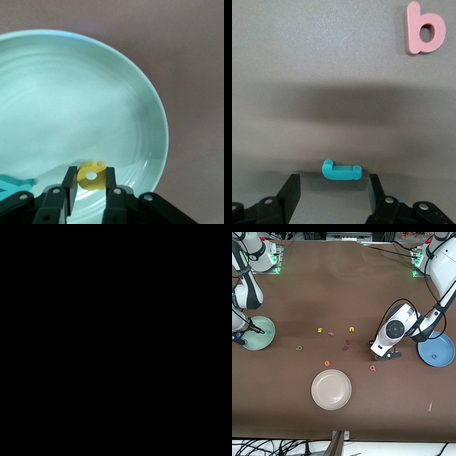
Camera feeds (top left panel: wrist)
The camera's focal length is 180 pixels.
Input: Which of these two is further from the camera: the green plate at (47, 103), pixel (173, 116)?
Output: Pixel (173, 116)
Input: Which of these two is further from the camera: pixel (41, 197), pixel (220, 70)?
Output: Pixel (220, 70)
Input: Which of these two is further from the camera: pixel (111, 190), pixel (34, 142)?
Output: Pixel (34, 142)
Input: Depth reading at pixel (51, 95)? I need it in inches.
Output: 5.8 in
